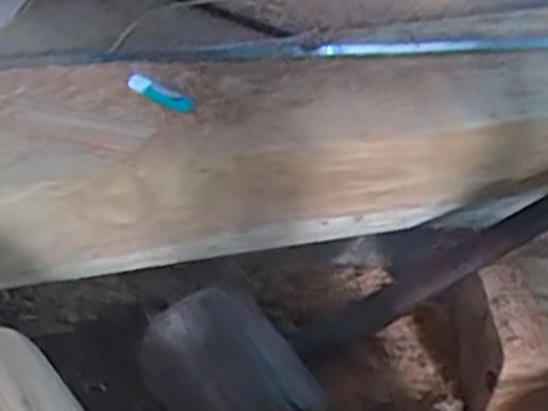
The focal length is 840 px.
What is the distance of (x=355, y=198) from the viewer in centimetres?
114.4

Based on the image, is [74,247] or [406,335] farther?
[406,335]

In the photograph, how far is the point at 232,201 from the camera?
42.94 inches

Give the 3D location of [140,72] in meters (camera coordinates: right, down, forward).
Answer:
(-0.186, -0.184, 1.151)

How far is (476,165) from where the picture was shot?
116.6cm

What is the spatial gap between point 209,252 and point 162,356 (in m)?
0.21

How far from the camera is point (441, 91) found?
3.862 ft

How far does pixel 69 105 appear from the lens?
1.11 metres

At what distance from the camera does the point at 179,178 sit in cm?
104.7

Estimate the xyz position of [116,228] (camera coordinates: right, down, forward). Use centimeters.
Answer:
(-20.2, 3.0, 106.4)

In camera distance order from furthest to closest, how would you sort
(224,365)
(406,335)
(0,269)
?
(406,335) → (0,269) → (224,365)

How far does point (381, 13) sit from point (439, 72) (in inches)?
34.95

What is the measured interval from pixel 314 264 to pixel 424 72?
331mm

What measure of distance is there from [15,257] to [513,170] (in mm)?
686

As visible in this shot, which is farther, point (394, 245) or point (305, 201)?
point (394, 245)

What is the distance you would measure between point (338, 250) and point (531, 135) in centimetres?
33.4

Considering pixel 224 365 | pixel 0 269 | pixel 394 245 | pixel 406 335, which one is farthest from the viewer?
pixel 394 245

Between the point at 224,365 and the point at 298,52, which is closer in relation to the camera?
the point at 224,365

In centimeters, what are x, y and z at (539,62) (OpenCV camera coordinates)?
(38.5, -20.7, 123.4)

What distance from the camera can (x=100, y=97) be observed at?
112.8 cm

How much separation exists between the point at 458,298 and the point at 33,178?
0.57 m

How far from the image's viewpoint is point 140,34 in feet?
5.69

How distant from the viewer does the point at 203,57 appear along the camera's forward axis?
126.6 centimetres
